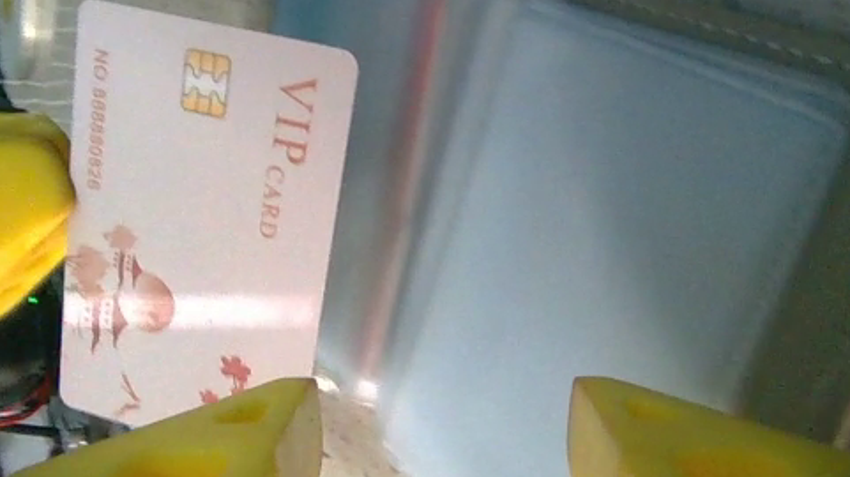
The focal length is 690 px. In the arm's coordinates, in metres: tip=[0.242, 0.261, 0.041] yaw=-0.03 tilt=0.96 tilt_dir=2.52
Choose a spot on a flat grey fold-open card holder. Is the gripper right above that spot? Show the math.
Flat grey fold-open card holder: pixel (628, 255)
Going straight down, the gripper lands at: (559, 376)
Gap right in the picture: about 0.012 m
Gap up in the picture: about 0.019 m
Picture right, in the arm's axes = (cos(yaw), sin(yaw)) = (cos(-0.03), sin(-0.03)) = (1.000, -0.030)
Picture up, in the arm's axes = (-sin(yaw), cos(yaw)) = (0.030, 1.000)
Move = gap right * picture right + gap up * picture up = 0.012 * (1.000, -0.030) + 0.019 * (0.030, 1.000) = (0.013, 0.019) m
New position = tip + move = (0.242, 0.261) + (0.013, 0.019) = (0.255, 0.280) m
Distance to move = sqrt(0.013^2 + 0.019^2) = 0.023 m
Lined up (within 0.02 m)? 0.023 >= 0.02, so no
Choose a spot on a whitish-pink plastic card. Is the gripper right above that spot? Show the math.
Whitish-pink plastic card: pixel (202, 219)
Going straight down, the gripper lands at: (559, 376)
Gap right in the picture: about -0.056 m
Gap up in the picture: about 0.023 m
Picture right, in the arm's axes = (cos(yaw), sin(yaw)) = (cos(-0.03), sin(-0.03)) = (1.000, -0.030)
Picture up, in the arm's axes = (-sin(yaw), cos(yaw)) = (0.030, 1.000)
Move = gap right * picture right + gap up * picture up = -0.056 * (1.000, -0.030) + 0.023 * (0.030, 1.000) = (-0.055, 0.025) m
New position = tip + move = (0.242, 0.261) + (-0.055, 0.025) = (0.187, 0.286) m
Distance to move = sqrt((-0.055)^2 + 0.025^2) = 0.060 m
Lined up (within 0.02 m)? 0.060 >= 0.02, so no
